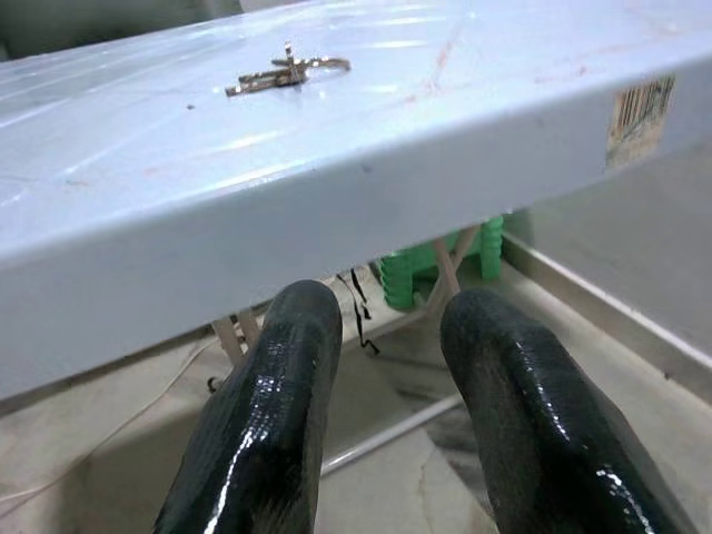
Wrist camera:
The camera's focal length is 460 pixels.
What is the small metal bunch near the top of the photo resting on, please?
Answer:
A shiny, pale tabletop
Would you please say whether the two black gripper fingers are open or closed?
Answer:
The gripper fingers are open, with a wide gap between them.
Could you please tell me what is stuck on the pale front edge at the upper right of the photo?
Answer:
A barcode sticker
Compute the depth of the keys at (287, 76) in camera coordinates. (Unit: inches)
Answer:
It's roughly 9.5in from the lens.
